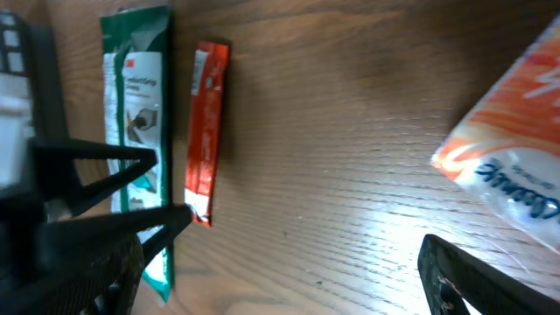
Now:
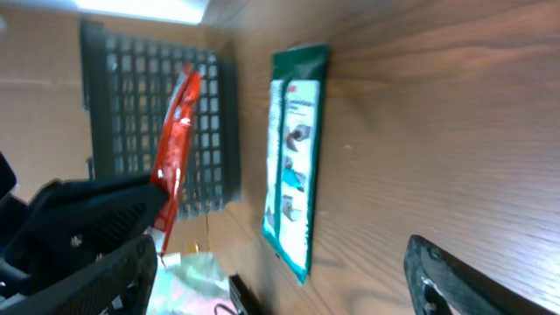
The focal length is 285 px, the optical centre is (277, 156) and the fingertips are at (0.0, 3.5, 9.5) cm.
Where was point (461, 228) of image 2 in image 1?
[328, 214]
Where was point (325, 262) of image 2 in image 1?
[189, 271]
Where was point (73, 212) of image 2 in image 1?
out of view
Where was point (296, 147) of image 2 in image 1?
[140, 138]
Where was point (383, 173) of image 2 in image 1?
[246, 162]
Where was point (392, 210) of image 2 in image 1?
[260, 203]
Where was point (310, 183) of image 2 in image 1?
[162, 181]
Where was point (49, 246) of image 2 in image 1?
out of view
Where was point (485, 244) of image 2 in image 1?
[353, 227]
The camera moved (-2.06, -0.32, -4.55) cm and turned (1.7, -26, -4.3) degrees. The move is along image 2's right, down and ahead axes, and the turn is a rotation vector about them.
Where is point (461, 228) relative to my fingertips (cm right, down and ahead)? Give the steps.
In image 1: (328, 214)
Lens distortion: small, but the shift is too small to rely on once the turn is undone
Depth by eye ~ 18.8 cm
Right of the camera ~ 12.3 cm
Down from the camera ~ 4.8 cm
From the fingertips = (right, down, depth) - fingertips = (12.3, 4.8, 18.8) - (0.0, 3.5, 9.5) = (12.3, 1.3, 9.3) cm
Would the fingertips close on that exact spot? no
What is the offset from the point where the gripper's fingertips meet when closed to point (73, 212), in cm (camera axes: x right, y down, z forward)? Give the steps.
In image 1: out of view, so can't triangulate
Depth by eye ~ 17.9 cm
Right of the camera ~ -13.0 cm
Down from the camera ~ 3.6 cm
From the fingertips = (right, down, depth) - fingertips = (-13.0, 3.6, 17.9) - (0.0, 3.5, 9.5) = (-13.0, 0.1, 8.4) cm
Would the fingertips close on that exact spot? no
